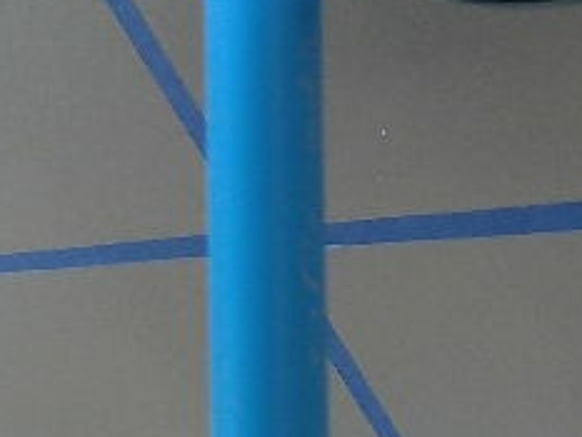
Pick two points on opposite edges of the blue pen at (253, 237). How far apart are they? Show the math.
Physical size ~ 1.4 cm
Opposite edges: (209, 238), (323, 236)
Size in pixels = sqrt((323 - 209)**2 + (238 - 236)**2) = 114 px
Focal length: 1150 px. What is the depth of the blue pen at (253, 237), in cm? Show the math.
Distance = focal length * physical size / size in pixels = 1150 * 1.4 / 114 = 14.1 cm
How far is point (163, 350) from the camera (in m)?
0.47
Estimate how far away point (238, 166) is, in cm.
14.3
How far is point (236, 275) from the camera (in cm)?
14.4
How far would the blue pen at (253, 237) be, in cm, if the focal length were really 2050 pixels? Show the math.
Distance = focal length * physical size / size in pixels = 2050 * 1.4 / 114 = 25.2 cm
